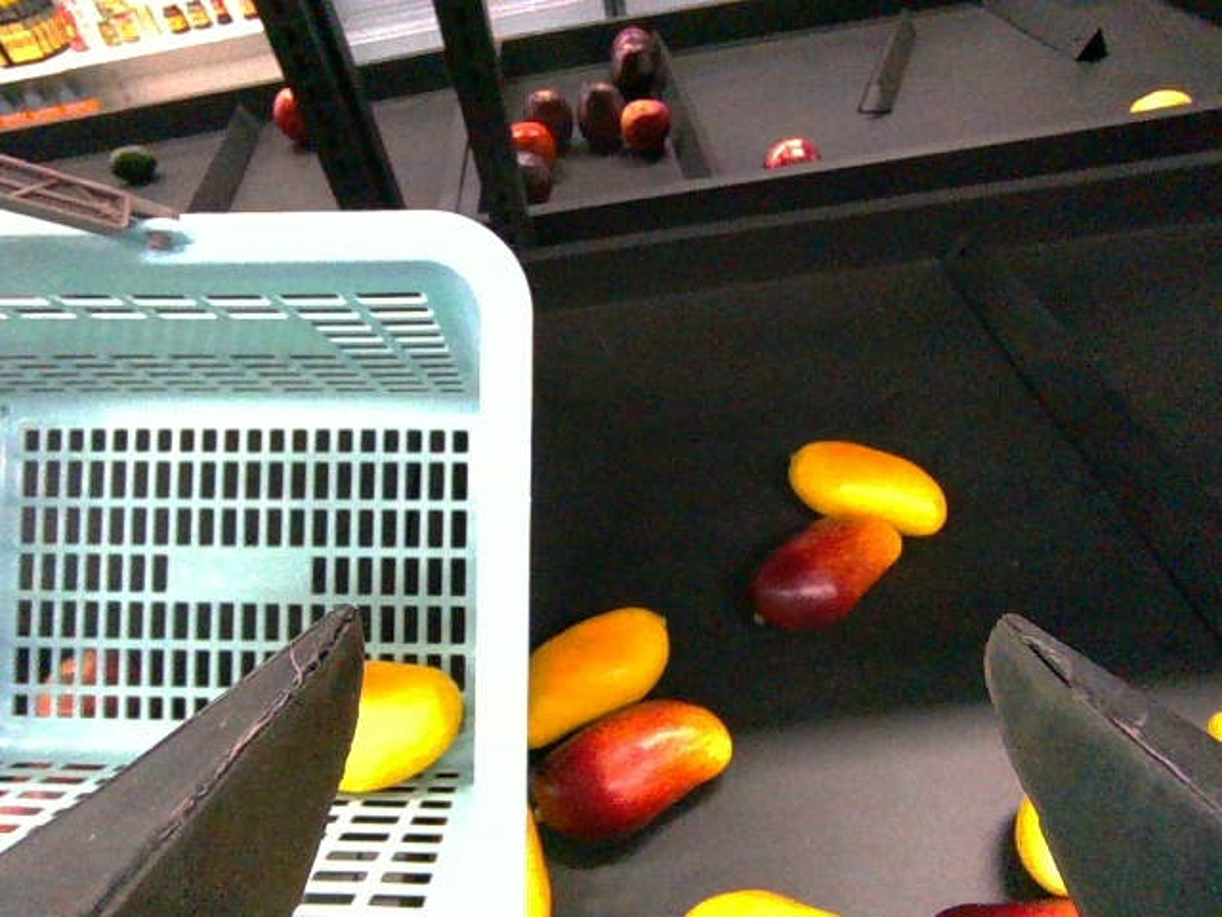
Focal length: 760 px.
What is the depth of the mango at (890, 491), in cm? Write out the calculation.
Physical size ≈ 11.6 cm
Edges: (791, 467), (945, 505)
Apparent size = √((945 - 791)² + (505 - 467)²) = 159 px
Depth = focal length · physical size / apparent size = 760 · 11.6 / 159 = 55.4 cm
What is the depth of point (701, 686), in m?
0.52
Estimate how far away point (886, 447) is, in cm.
66.0
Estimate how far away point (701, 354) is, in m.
0.79
